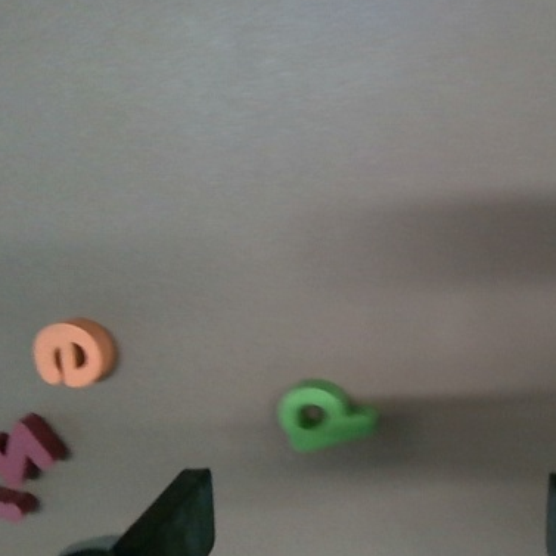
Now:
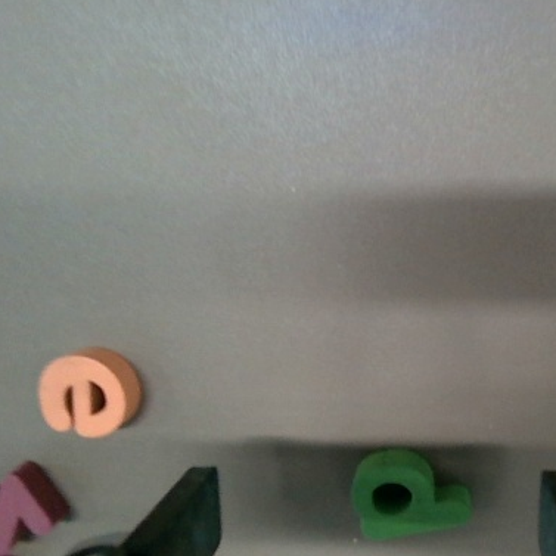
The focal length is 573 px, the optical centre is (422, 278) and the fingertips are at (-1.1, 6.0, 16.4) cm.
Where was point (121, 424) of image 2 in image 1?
[100, 375]
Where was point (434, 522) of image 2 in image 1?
[347, 435]
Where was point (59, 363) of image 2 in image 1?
[47, 330]
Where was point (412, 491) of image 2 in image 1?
[327, 411]
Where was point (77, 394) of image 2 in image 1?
[63, 353]
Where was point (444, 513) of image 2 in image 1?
[353, 427]
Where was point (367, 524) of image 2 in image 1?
[296, 439]
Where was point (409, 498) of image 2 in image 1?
[325, 416]
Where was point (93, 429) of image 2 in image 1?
[78, 381]
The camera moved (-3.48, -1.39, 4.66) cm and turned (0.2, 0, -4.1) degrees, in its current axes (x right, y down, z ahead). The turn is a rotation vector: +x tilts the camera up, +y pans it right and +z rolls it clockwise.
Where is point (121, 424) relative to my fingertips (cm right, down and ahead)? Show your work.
Match in image 1: (100, 375)
Lens distortion: small
Corrected for the turn = (100, 375) rotated by (-0.2, 0, 4.1) degrees = (94, 354)
Parallax in y = 354 − 424 = -70 px
Pixels from centre = 354 − 278 = 76 px
Depth = (focal length × move down − pixels from centre × move ahead) ÷ parallax = (573 × (-1.39) − 76 × 4.66) ÷ (-70) = (-796.47 − 354.16) ÷ (-70) = -1150.63 ÷ (-70) = 16.4 cm
Right of the camera = (x − centre x) × depth ÷ focal length = (121 − 422) × 16.4 ÷ 573 = -8.6 cm
Down from the camera = (y − centre y) × depth ÷ focal length = (424 − 278) × 16.4 ÷ 573 = 4.2 cm
From the fingertips = (right, down, depth) − fingertips = (-8.6, 4.2, 16.4) − (-1.1, 6.0, 16.4) = (-7.5, -1.8, 0.0) cm
Is that point where the fingertips would close? no
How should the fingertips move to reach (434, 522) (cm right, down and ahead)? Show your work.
Match in image 1: (347, 435)
Lens distortion: small
Corrected for the turn = (347, 435) rotated by (-0.2, 0, 4.1) degrees = (336, 431)
Parallax in x = 336 − 434 = -98 px
Pixels from centre = 336 − 422 = -86 px
Depth = (focal length × move right − pixels from centre × move ahead) ÷ parallax = (573 × (-3.48) − (-86) × 4.66) ÷ (-98) = (-1994.04 − (-400.76)) ÷ (-98) = -1593.28 ÷ (-98) = 16.3 cm
Right of the camera = (x − centre x) × depth ÷ focal length = (434 − 422) × 16.3 ÷ 573 = 0.3 cm
Down from the camera = (y − centre y) × depth ÷ focal length = (522 − 278) × 16.3 ÷ 573 = 6.9 cm
From the fingertips = (right, down, depth) − fingertips = (0.3, 6.9, 16.3) − (-1.1, 6.0, 16.4) = (1.4, 0.9, -0.1) cm
Is that point where the fingertips would close? yes
